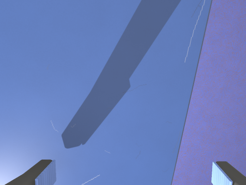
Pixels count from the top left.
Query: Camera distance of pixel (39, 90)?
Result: 0.121 m
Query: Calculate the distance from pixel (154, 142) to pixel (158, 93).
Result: 0.040 m
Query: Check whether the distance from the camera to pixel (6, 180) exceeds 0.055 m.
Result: yes
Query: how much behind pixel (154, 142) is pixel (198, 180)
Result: 0.993 m
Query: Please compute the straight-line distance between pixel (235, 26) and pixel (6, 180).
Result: 1.154 m
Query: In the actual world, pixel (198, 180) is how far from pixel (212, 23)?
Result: 0.988 m
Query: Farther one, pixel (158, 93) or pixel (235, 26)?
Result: pixel (235, 26)
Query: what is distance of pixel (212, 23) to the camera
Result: 0.916 m
